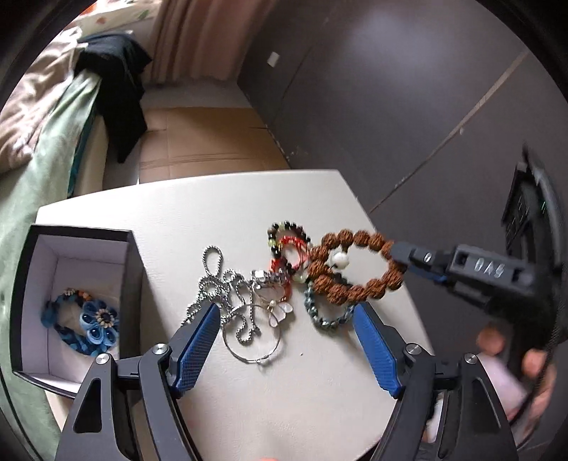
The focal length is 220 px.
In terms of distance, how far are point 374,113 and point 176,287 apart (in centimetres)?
73.8

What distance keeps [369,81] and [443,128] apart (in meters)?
0.316

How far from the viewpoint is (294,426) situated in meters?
0.148

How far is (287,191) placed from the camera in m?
0.278

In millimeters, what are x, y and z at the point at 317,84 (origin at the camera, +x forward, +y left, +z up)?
(734, -137, 685)

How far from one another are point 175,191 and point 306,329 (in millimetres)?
201

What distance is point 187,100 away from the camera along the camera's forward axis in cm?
100.3

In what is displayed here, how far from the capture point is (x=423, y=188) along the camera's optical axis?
1.711 feet

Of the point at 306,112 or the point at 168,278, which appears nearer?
the point at 168,278

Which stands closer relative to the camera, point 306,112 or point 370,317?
point 370,317

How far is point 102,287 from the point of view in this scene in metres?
0.135

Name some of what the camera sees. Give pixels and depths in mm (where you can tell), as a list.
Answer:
- open box [131, 284]: 123 mm
- blue flower bracelet [83, 325]
- brown seed-bead bracelet [351, 264]

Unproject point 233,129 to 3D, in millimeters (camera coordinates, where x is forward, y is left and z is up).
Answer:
(1006, 271, 611)

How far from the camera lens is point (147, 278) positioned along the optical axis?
0.535 ft

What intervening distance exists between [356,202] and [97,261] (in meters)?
0.344

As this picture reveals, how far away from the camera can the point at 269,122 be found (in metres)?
1.082

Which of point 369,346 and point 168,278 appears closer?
point 369,346

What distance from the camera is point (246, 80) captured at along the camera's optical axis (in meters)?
1.187
